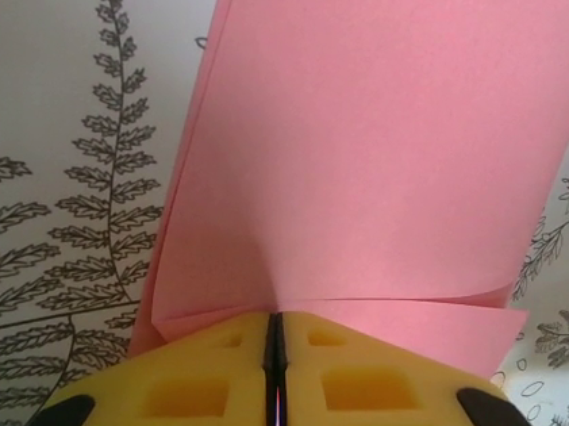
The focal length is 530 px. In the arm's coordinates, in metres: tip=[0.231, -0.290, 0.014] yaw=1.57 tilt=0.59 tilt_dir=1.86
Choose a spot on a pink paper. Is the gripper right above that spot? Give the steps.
Pink paper: pixel (370, 154)
Where the gripper would land: (270, 329)
Gap right in the picture ≈ 0.021 m
Gap up in the picture ≈ 0.029 m
Picture right, in the arm's axes = (cos(yaw), sin(yaw)) = (cos(1.57), sin(1.57)) = (0.001, 1.000)
Picture up, in the arm's axes = (-sin(yaw), cos(yaw)) = (-1.000, 0.001)
Move = gap right * picture right + gap up * picture up = 0.021 * (0.001, 1.000) + 0.029 * (-1.000, 0.001) = (-0.029, 0.021) m
Target = tip + move = (0.231, -0.290) + (-0.029, 0.021) = (0.202, -0.269) m
Length of the move = sqrt((-0.029)^2 + 0.021^2) = 0.036 m
Lined up (within 0.02 m)? 0.036 >= 0.02, so no
